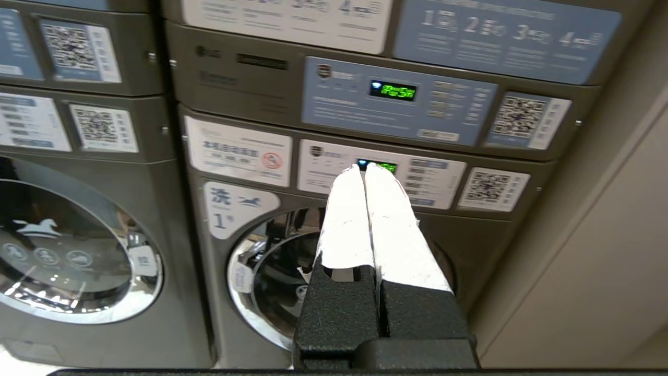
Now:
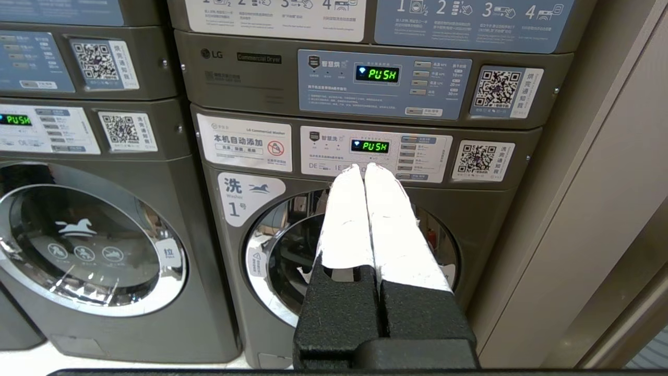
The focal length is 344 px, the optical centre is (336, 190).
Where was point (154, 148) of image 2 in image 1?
[134, 149]
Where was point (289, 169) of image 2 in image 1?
[284, 184]
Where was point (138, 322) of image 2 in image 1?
[103, 330]
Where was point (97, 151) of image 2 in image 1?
[66, 148]
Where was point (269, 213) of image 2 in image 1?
[258, 227]
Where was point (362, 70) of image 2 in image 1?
[376, 85]
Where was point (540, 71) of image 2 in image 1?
[567, 102]
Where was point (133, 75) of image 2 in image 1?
[114, 67]
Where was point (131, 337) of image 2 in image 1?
[96, 345]
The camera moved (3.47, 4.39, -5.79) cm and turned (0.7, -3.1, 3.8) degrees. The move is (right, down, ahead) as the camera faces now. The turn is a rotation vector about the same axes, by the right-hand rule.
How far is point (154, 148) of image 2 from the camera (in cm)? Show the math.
Same point in image 1: (134, 149)
Lens distortion: small
Without the rotation = (134, 149) rotated by (-0.7, 3.1, -3.8) degrees = (156, 167)
Parallax in y = 167 - 148 = 19 px
Pixels from centre = 167 - 190 = -23 px
Depth = (focal length · move down - pixels from centre · move ahead) / parallax = (344 · 4.39 - (-23) · (-5.79)) / 19 = (1510.16 - 133.17) / 19 = 1376.99 / 19 = 72.5 cm
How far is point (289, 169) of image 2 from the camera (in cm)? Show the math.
Same point in image 1: (284, 184)
Lens distortion: small
Without the rotation = (284, 184) rotated by (-0.7, 3.1, -3.8) degrees = (303, 191)
Parallax in y = 191 - 169 = 22 px
Pixels from centre = 191 - 190 = 1 px
Depth = (focal length · move down - pixels from centre · move ahead) / parallax = (344 · 4.39 - 1 · (-5.79)) / 22 = (1510.16 - (-5.79)) / 22 = 1515.95 / 22 = 68.9 cm
